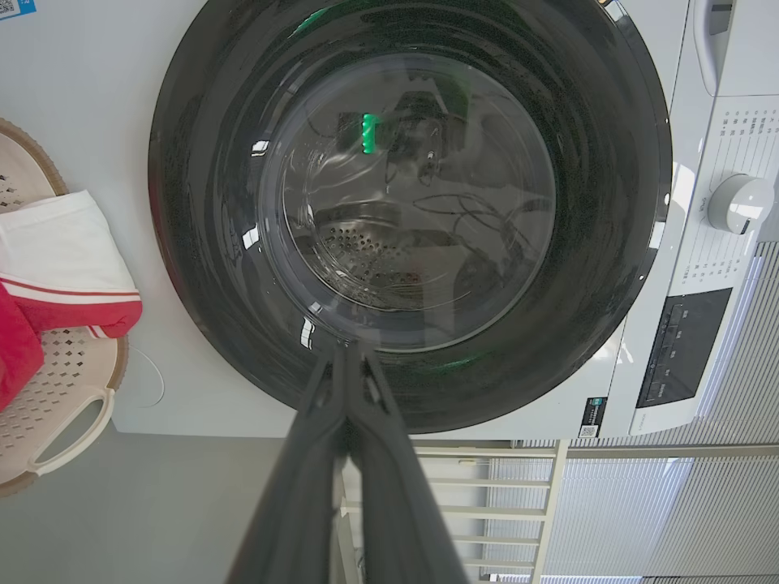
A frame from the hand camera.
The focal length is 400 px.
Q1. In the robot's view, is the white round control knob narrower than 0.07 meters?
1. Yes
2. No
A1. 1

Q2. Should the white round control knob go left or right if it is to be horizontally centred in this photo?
1. right
2. left
A2. 2

